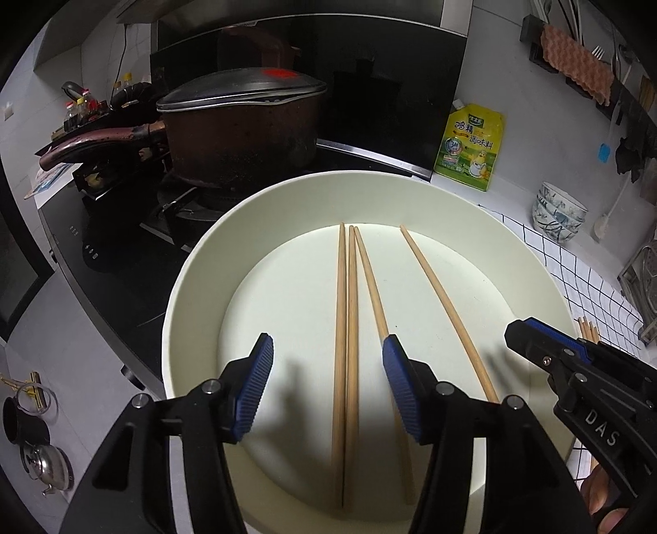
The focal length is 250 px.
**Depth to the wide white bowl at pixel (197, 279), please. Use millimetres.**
138

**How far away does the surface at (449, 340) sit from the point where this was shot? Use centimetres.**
17.9

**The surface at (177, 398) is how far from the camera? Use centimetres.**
7.3

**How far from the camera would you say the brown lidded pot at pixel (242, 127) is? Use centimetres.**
18.1

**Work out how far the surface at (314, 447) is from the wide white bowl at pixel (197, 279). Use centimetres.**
12.2

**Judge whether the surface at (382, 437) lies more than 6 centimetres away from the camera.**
Yes

